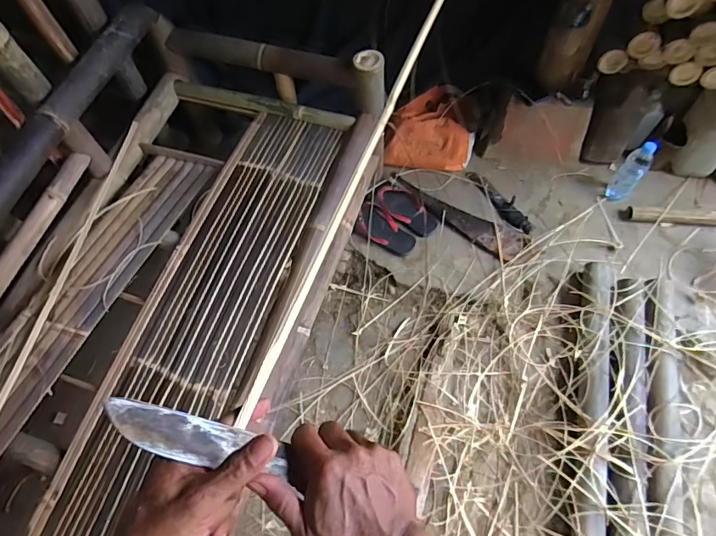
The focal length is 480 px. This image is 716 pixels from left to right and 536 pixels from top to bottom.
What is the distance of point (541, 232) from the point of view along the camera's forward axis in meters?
1.401

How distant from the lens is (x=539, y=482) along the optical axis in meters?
1.133

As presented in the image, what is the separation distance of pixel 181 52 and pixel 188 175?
327 mm

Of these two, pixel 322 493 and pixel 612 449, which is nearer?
pixel 322 493

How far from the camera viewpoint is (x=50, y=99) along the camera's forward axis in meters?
1.045

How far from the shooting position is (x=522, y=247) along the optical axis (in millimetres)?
1387

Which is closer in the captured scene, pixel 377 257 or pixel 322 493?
pixel 322 493

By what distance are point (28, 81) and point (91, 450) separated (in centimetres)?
78.6

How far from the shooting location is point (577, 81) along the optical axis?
131.4cm

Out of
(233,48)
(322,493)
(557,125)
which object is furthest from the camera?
(557,125)

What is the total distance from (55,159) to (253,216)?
47.1 cm

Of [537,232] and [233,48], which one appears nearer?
[233,48]

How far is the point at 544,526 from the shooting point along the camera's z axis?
110.3cm

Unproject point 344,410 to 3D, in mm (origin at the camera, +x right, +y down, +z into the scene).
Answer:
(-35, 375, 1269)

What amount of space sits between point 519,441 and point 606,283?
479 millimetres

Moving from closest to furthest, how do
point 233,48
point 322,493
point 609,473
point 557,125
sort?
point 322,493
point 609,473
point 233,48
point 557,125

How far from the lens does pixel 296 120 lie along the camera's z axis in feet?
4.228

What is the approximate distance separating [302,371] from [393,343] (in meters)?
0.262

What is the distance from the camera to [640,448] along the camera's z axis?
1.097 meters

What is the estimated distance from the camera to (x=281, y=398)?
1.147 meters

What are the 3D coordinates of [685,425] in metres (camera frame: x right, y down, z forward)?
(0.776, 0.372, 1.138)

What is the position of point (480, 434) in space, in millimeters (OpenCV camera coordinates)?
(308, 418, 1208)

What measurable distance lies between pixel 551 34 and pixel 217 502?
1235 mm
